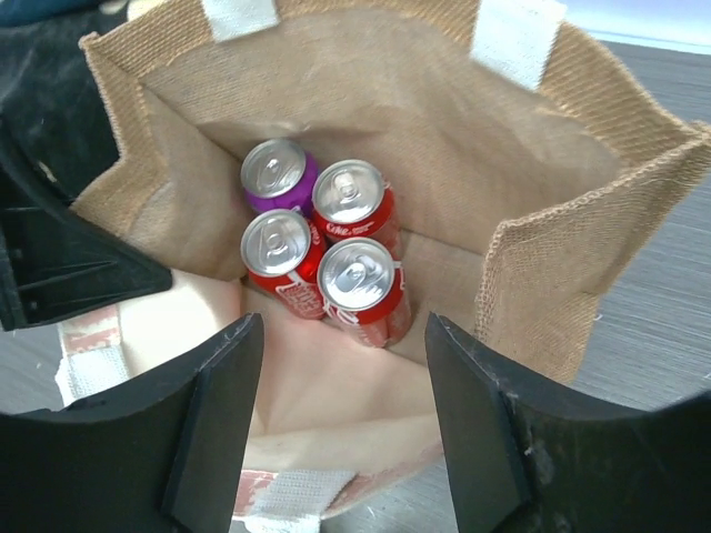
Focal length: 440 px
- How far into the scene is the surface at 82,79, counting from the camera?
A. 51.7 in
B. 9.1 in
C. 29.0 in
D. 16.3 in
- D
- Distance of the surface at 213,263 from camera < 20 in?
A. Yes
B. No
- A
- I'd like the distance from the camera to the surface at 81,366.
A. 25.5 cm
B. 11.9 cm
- A
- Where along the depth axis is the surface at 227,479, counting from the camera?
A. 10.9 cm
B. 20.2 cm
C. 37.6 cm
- A
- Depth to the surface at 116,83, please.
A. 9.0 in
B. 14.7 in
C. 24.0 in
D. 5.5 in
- A
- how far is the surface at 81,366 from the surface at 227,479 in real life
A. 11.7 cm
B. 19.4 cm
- B
